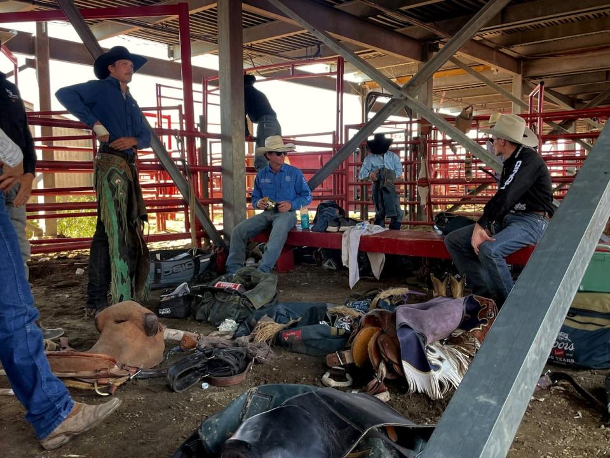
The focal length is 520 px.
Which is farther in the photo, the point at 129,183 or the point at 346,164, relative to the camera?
the point at 346,164

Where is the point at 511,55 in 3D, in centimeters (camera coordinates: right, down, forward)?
(394, -331, 989)

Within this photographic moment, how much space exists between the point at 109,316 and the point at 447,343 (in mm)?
2202

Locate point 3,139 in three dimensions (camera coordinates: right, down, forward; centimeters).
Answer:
(-128, -38, 220)

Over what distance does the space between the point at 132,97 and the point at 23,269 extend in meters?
2.73

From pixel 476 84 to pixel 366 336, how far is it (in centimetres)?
1127

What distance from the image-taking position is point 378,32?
777 cm

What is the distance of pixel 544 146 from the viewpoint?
27.0m

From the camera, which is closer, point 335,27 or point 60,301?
point 60,301

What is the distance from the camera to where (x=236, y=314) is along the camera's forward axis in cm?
420

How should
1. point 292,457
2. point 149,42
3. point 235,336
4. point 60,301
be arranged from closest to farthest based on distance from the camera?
point 292,457
point 235,336
point 60,301
point 149,42

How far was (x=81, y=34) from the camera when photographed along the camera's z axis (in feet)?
16.5

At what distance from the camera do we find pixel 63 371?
9.35ft

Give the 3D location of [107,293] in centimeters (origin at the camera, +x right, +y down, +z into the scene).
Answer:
(-173, 56, 453)

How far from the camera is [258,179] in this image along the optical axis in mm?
6039

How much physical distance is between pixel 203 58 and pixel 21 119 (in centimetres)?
948

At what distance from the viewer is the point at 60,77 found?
2183cm

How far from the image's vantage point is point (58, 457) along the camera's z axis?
2223 mm

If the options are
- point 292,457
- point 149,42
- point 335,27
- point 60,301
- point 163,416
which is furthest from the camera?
point 149,42

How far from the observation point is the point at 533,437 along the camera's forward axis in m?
2.43

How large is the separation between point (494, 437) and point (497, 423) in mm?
21

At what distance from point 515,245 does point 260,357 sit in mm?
2194
